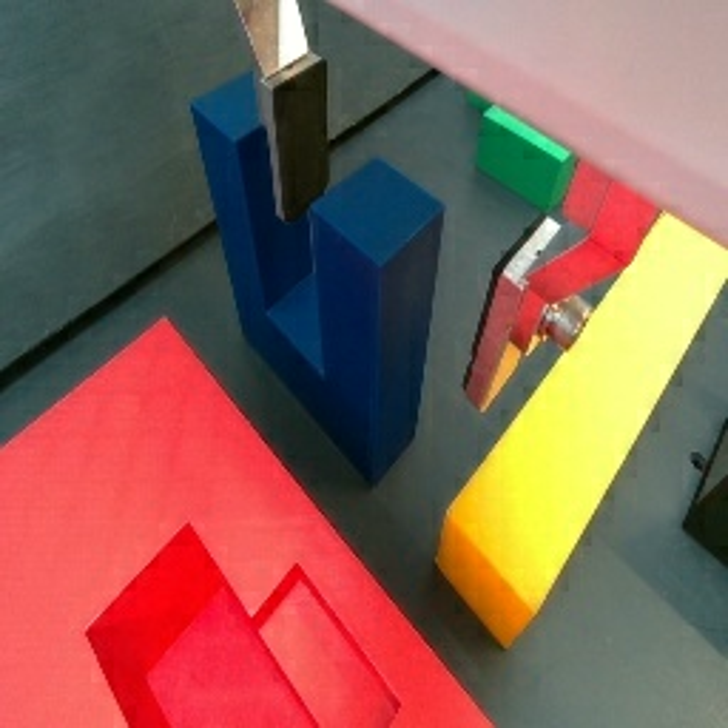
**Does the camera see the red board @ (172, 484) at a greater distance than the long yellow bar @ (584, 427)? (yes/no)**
no

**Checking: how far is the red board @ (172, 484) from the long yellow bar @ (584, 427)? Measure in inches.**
I'd say 6.0 in.

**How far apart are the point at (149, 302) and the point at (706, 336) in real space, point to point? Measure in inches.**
Close to 12.5 in.

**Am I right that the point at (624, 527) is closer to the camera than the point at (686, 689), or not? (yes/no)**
no

